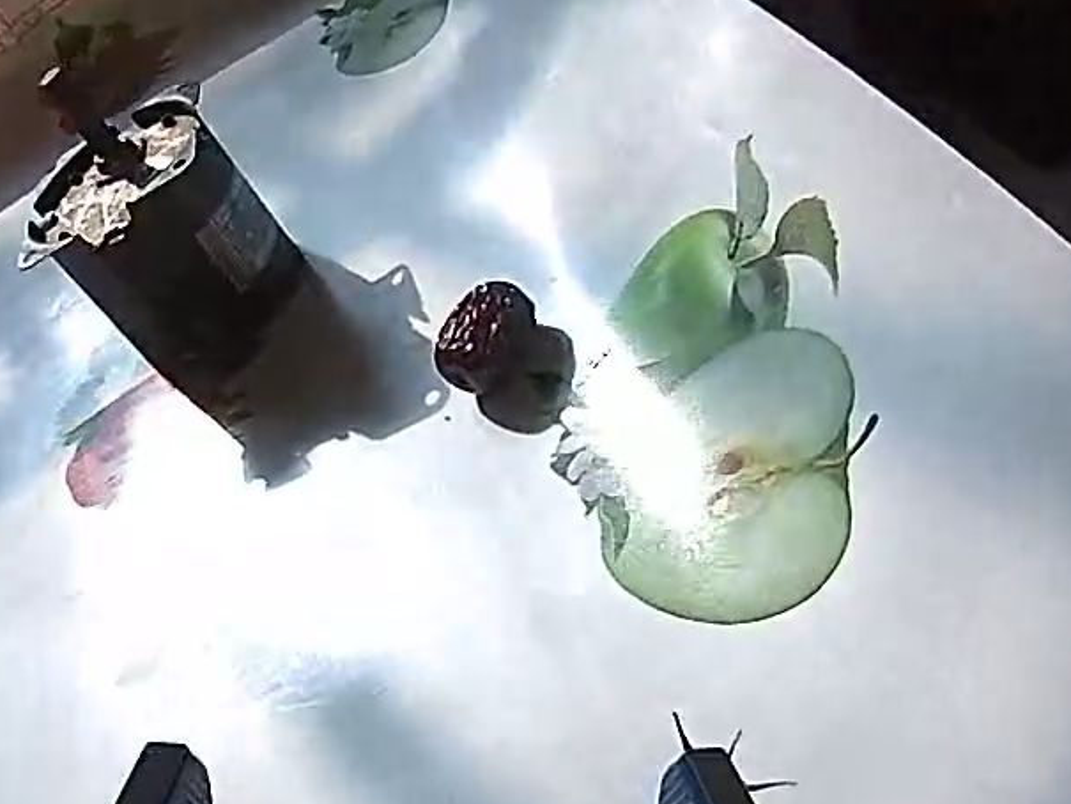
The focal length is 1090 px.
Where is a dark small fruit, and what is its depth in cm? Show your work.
Pixel: (478, 339)
Opposite edges: (451, 385), (513, 286)
Size in the image = sqrt((513 - 451)^2 + (385 - 286)^2) = 117 px
Actual size ≈ 2.6 cm
Depth = focal length * actual size / size in the image = 1090 * 2.6 / 117 = 24.2 cm
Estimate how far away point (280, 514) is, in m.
0.256
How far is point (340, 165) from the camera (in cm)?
33.9
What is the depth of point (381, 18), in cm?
38.0
